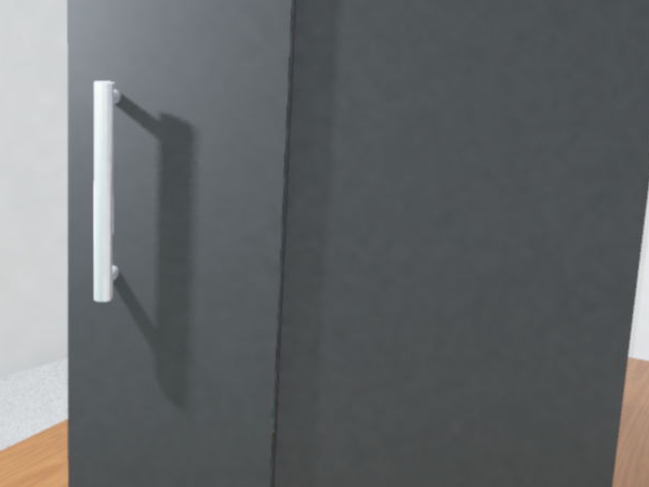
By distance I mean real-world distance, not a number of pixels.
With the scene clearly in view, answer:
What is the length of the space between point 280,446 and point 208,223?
16.3 cm

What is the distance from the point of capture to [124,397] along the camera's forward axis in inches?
24.95

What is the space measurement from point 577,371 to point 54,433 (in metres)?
0.484

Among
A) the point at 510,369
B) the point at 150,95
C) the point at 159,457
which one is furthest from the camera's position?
the point at 510,369

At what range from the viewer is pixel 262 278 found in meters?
0.618

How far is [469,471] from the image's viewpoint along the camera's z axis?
69.7 centimetres

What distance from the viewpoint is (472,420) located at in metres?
0.688

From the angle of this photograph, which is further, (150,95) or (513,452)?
(513,452)

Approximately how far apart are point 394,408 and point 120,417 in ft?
0.612

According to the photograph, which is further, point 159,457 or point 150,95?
point 159,457

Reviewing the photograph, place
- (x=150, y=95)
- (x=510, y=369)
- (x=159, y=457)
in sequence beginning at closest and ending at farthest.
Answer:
(x=150, y=95) < (x=159, y=457) < (x=510, y=369)

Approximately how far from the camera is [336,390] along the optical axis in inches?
25.80

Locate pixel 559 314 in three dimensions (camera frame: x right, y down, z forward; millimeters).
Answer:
(168, 51, 689)

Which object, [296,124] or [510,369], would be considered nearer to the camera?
[296,124]

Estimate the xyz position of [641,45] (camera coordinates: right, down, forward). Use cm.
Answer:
(21.8, -13.5, 66.0)

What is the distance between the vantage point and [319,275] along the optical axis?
24.97 inches

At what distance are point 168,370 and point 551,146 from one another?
11.78 inches

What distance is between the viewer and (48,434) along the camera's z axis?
893 mm

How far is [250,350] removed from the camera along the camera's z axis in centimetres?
62.8

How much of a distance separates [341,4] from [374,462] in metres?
0.313

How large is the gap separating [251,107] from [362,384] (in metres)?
0.205

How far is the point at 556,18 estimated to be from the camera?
2.098 feet

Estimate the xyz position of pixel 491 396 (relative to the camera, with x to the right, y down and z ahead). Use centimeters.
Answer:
(11.9, 10.9, 68.8)
